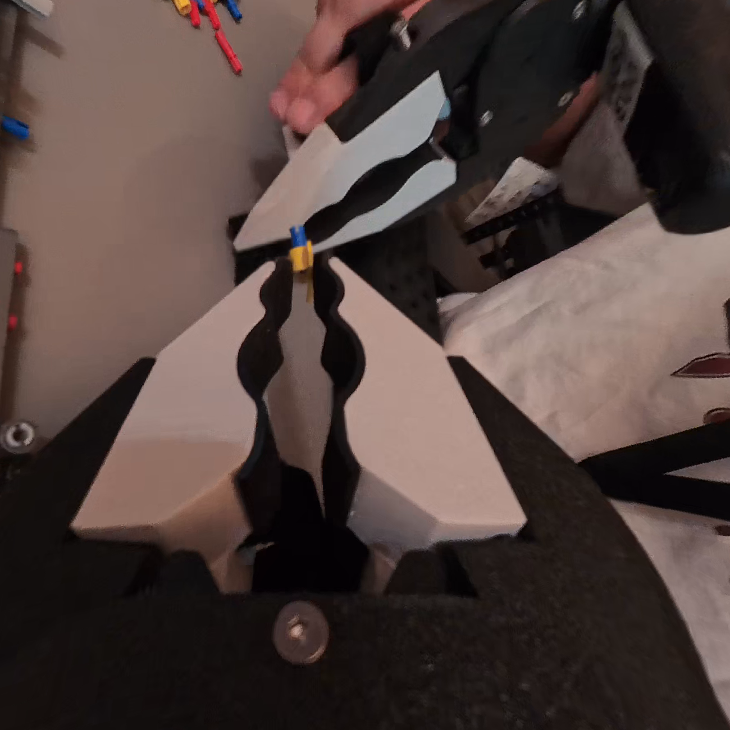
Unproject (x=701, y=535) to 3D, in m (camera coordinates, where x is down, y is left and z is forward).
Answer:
(0.075, -0.149, 0.237)

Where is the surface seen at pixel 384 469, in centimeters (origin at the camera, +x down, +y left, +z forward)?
(1.6, -0.2, 7.5)

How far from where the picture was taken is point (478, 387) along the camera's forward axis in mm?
94

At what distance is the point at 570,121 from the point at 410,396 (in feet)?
1.37

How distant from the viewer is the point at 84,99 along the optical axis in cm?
14.8

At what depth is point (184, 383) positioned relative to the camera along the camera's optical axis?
0.09 m

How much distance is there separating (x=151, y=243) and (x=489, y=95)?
5.47 inches

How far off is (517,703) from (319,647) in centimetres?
2.0

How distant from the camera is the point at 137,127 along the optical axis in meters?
0.17

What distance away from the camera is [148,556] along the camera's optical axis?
0.06 metres

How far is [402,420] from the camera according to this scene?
85 mm

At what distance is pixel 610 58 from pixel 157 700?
0.725ft

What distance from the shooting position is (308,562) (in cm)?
18.1

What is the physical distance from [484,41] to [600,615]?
6.53 inches

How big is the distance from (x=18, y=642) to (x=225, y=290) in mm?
149

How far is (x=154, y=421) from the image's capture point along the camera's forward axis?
7.8cm

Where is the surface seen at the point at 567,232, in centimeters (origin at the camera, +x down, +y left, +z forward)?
(-26.3, -38.1, 90.7)

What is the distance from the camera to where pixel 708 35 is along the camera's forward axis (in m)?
0.14
